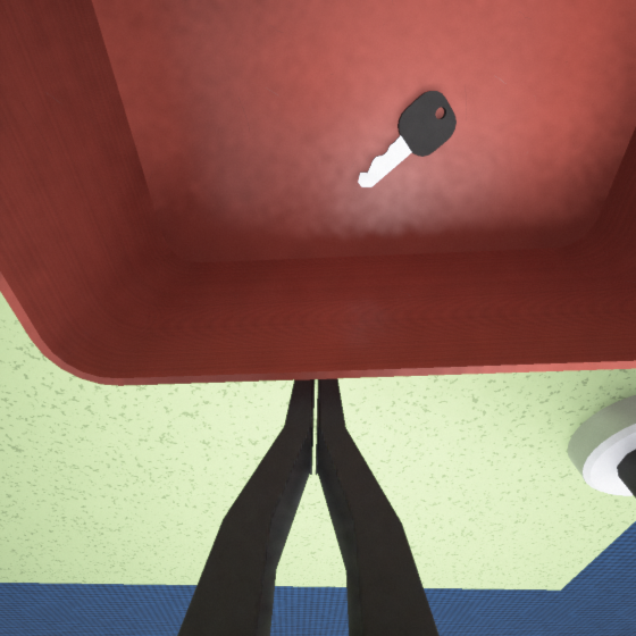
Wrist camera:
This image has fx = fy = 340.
The bin at (261, 212), relative to the gripper: left side or right side? Answer in a sentence.
Answer:
Relative to the end effector, the bin at (261, 212) falls on the left.
Does reaching the key at (415, 135) mean moving the hand left or right? Answer in a sentence.
Answer:
Relative to the gripper, the key at (415, 135) is on the right.
Current distance from fingertips to the spot at (111, 214) (centimeters)? Answer in a sentence.
Answer:
The gap between the jaw tips and the spot at (111, 214) is about 9.7 centimetres.
From the tips of the fingers, how far forward along the approach axis is the bin at (261, 212) (centimeters)? Answer in a sentence.
Answer:
The forward offset of the bin at (261, 212) from the gripper's fingertips along the tool axis is 6.0 centimetres.
In this picture, the spot at (449, 569) is left of the gripper or right? Answer in a sentence.
Answer:
To reach the spot at (449, 569), the hand has to go right.
